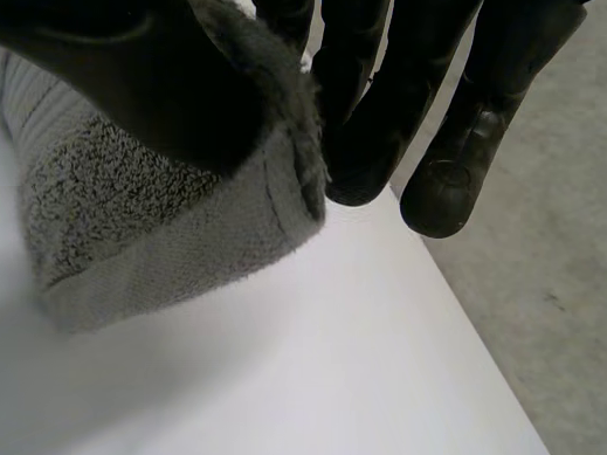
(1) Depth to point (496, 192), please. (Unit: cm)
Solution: I'd say 61.4 centimetres.
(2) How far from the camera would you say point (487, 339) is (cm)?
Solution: Estimated at 63.8 centimetres.
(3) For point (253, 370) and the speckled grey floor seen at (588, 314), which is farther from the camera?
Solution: The speckled grey floor seen at (588, 314) is further.
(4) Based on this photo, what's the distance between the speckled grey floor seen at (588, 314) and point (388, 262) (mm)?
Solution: They're about 278 millimetres apart.
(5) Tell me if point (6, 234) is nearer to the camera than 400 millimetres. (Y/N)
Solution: Y
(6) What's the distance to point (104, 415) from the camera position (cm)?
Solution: The depth is 18.1 centimetres.
